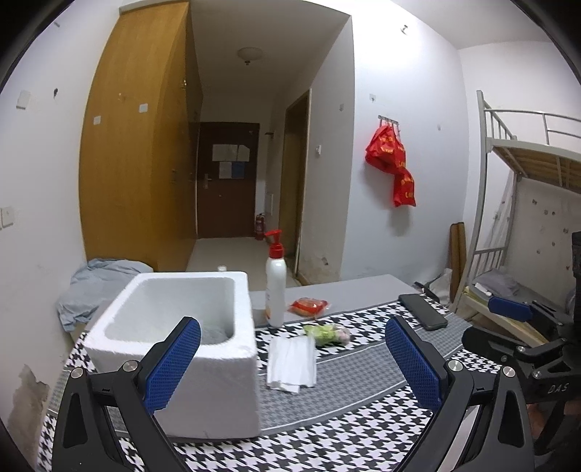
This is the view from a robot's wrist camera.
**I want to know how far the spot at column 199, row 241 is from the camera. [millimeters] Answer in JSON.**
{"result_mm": 3577}

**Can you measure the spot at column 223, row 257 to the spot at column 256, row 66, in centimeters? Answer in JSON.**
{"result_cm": 262.7}

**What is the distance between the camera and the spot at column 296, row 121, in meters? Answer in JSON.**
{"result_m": 2.512}

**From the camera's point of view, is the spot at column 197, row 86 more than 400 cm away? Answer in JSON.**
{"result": false}

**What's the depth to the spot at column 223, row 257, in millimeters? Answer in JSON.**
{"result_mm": 2938}

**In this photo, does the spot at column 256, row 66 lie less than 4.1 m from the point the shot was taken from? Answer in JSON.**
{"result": true}

